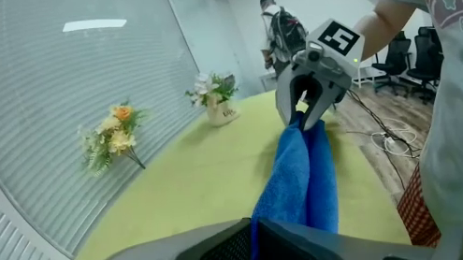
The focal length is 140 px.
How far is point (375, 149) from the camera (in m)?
1.054
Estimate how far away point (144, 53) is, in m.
0.469
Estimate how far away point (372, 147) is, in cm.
108.3
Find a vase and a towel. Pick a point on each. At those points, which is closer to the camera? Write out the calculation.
Vase: pixel (221, 113), depth ≈ 47.8 cm
Towel: pixel (299, 192), depth ≈ 13.6 cm
Depths: 13.6 < 47.8
Closer: towel
